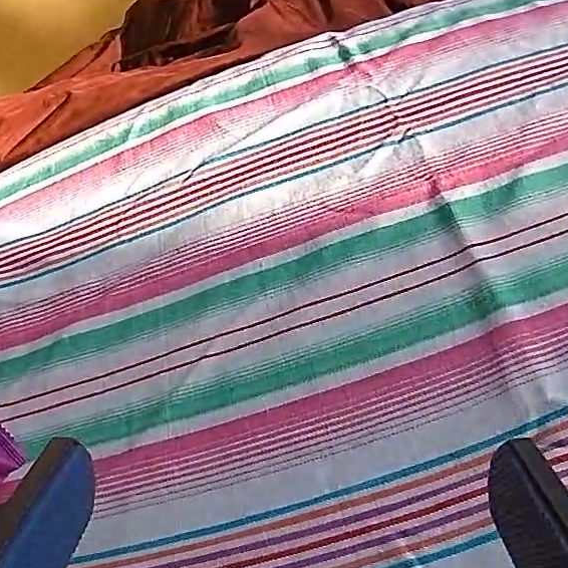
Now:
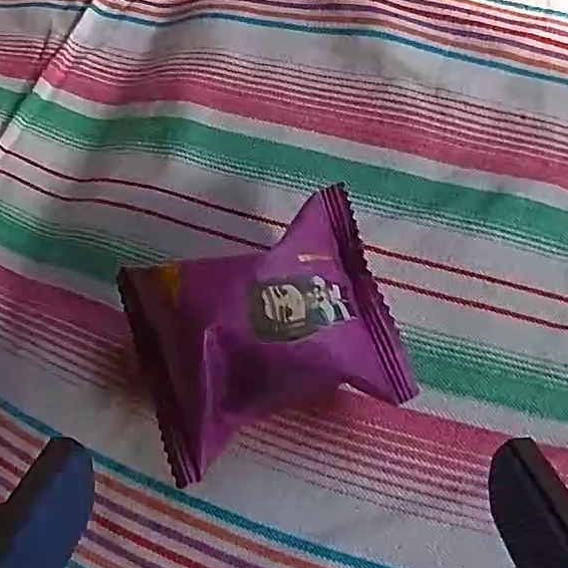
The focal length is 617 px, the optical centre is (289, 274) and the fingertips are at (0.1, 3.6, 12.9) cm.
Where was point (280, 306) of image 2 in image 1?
out of view
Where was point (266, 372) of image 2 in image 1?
out of view
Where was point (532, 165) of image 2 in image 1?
[71, 316]
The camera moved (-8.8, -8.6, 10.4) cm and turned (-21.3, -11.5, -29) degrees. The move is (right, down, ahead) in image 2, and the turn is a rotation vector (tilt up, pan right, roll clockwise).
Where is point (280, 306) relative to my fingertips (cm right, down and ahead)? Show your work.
Same point in image 1: out of view, so can't triangulate
Depth ≈ 13.1 cm
Right of the camera = (x - centre x) × depth / focal length = (280 - 289) × 13.1 / 617 = -0.2 cm
Down from the camera = (y - centre y) × depth / focal length = (306 - 274) × 13.1 / 617 = 0.7 cm
From the fingertips = (right, down, depth) - fingertips = (-0.2, 0.7, 13.1) - (0.1, 3.6, 12.9) = (-0.3, -2.9, 0.2) cm
Would the fingertips close on that exact spot? no
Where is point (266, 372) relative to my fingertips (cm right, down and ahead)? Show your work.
Same point in image 1: out of view, so can't triangulate
Depth ≈ 13.0 cm
Right of the camera = (x - centre x) × depth / focal length = (266 - 289) × 13.0 / 617 = -0.5 cm
Down from the camera = (y - centre y) × depth / focal length = (372 - 274) × 13.0 / 617 = 2.1 cm
From the fingertips = (right, down, depth) - fingertips = (-0.5, 2.1, 13.0) - (0.1, 3.6, 12.9) = (-0.6, -1.5, 0.1) cm
Would the fingertips close on that exact spot? maybe
